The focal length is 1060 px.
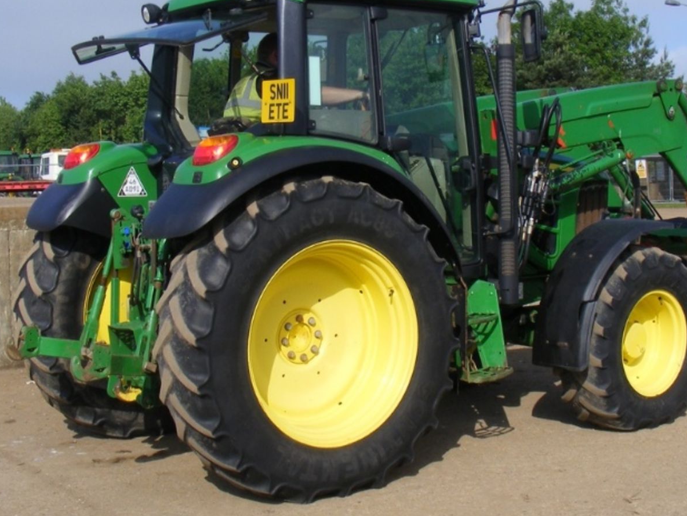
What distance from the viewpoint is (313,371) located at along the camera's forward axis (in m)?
5.42

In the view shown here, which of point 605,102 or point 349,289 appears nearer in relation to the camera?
point 349,289

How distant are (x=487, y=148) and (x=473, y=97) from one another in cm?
55

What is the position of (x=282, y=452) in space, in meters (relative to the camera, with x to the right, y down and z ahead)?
(-0.28, 0.88, 4.91)

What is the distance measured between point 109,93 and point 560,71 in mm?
17034

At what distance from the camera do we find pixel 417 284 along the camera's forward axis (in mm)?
5303

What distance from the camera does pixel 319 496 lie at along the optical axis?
5.12m

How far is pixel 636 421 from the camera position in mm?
6263

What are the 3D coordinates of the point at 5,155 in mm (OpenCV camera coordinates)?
(-12839, -3889, 40660)

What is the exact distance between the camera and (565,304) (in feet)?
20.2

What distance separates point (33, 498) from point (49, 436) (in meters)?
1.24

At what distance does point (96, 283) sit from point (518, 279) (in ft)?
7.98

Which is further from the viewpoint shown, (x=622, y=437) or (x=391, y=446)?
(x=622, y=437)

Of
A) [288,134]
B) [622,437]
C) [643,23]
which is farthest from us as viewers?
[643,23]

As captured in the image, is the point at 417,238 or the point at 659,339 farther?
the point at 659,339

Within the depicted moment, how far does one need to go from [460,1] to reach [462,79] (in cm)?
44

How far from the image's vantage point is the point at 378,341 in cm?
547

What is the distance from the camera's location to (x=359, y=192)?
507cm

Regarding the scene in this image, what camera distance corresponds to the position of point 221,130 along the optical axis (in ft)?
18.6

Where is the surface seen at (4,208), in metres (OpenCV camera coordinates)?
(-2.77, -0.41, 8.78)

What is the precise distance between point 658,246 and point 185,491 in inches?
169

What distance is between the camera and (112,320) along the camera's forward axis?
567 centimetres

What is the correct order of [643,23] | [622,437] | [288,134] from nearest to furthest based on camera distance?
[288,134] → [622,437] → [643,23]
